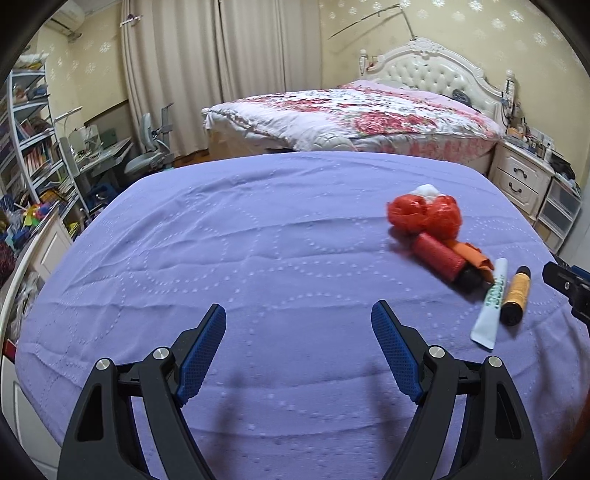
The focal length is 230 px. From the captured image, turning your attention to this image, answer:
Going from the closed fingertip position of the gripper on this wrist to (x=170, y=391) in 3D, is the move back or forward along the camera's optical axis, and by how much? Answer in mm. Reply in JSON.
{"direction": "back", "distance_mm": 77}

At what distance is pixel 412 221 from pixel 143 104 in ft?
9.137

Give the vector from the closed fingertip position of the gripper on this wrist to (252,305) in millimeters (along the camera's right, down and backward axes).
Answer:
(-35, 8, -36)

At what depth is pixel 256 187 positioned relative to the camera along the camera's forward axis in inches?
11.96

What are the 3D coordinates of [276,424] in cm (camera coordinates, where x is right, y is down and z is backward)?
(-1.3, 10.3, -10.2)

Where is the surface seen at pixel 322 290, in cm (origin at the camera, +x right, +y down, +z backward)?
(1.8, 3.2, -17.2)

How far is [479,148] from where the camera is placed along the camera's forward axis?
0.941 metres

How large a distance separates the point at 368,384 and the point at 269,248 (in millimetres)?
144

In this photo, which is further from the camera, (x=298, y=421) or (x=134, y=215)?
(x=134, y=215)

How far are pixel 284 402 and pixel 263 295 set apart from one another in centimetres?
8.3

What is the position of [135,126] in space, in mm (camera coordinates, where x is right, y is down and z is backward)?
(-1789, -1345, -1739)

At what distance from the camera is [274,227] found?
0.767 ft

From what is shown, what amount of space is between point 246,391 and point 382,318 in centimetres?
9.2

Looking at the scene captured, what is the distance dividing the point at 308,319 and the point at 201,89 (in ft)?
9.195

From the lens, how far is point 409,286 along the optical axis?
0.546ft

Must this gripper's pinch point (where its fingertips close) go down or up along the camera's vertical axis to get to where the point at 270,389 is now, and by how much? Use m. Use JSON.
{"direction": "down", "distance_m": 0.052}

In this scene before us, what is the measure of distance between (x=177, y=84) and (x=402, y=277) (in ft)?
9.247

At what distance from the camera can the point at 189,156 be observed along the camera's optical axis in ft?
7.911

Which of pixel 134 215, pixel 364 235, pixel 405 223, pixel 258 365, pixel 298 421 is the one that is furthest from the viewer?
pixel 134 215

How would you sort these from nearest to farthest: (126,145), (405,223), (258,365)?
(258,365), (405,223), (126,145)

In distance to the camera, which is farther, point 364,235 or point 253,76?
point 253,76

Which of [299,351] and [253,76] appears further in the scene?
[253,76]

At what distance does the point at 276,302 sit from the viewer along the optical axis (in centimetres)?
16.7

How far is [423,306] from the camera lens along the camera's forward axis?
151 millimetres

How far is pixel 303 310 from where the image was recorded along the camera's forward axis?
160 millimetres

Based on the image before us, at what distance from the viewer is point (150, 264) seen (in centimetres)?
20.5

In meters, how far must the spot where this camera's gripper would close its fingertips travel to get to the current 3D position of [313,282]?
0.051
